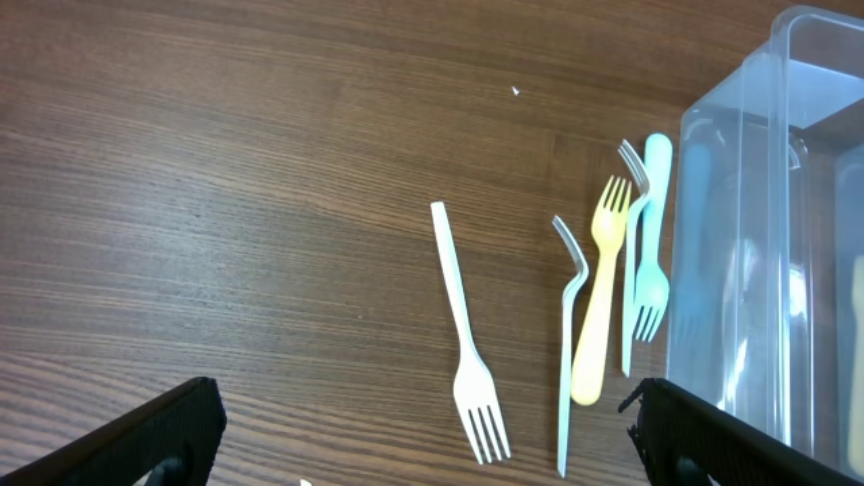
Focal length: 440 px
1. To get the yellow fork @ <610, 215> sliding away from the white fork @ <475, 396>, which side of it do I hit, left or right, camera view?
left
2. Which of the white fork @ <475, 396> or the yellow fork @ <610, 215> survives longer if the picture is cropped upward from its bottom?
the yellow fork
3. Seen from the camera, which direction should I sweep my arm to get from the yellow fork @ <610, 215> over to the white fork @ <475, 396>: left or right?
left
